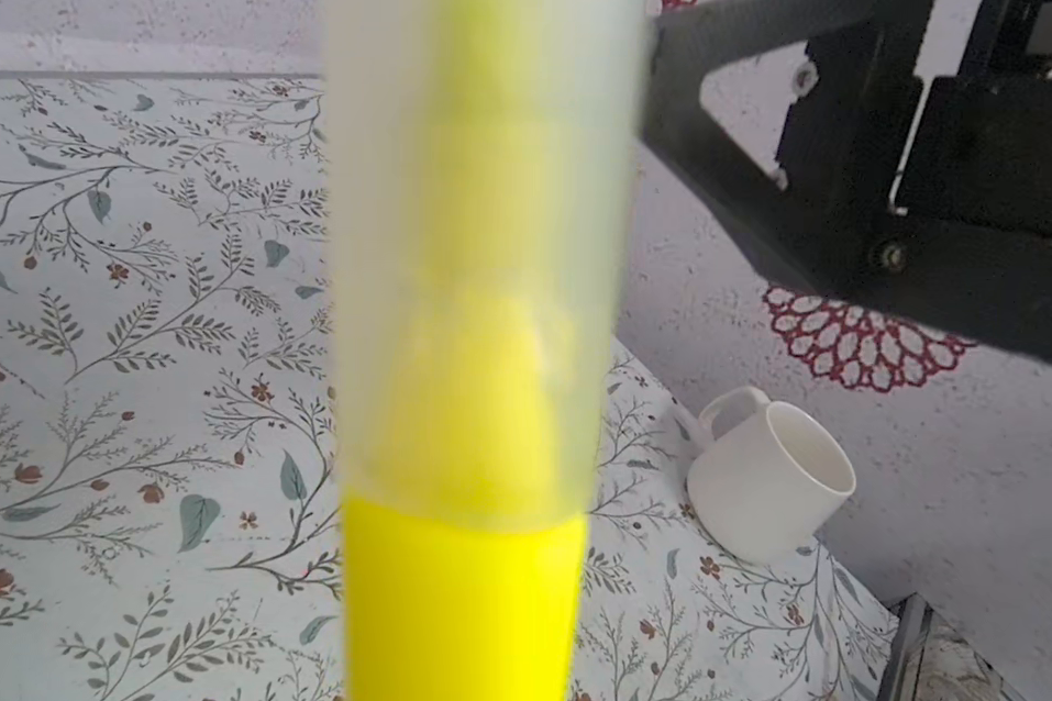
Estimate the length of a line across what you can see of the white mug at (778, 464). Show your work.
Actual span ≈ 12.3 cm
Opposite edges: (692, 501), (835, 441)
Apparent span = √((835 − 692)² + (501 − 441)²) = 155 px
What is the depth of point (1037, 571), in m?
0.60
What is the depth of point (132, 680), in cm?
30.6
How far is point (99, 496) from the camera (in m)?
0.35
